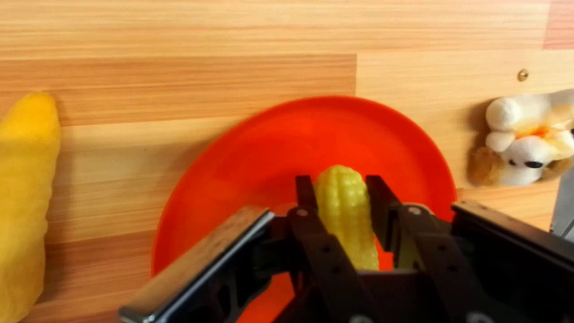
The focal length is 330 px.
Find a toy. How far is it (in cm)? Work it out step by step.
Location: (528, 144)
Edge pixels: (523, 94), (523, 185)
Apparent span = 185 - 94 = 91 px
Physical span ≈ 6.1 cm
Depth = focal length * physical span / apparent span = 330 * 6.1 / 91 = 22.1 cm
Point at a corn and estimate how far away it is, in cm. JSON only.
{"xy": [345, 211], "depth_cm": 16.0}
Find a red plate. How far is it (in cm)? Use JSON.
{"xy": [215, 188], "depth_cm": 19.1}
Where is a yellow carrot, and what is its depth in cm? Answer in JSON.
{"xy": [25, 188], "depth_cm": 15.0}
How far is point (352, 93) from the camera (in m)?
0.199
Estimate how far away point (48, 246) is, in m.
0.179
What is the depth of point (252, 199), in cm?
19.9
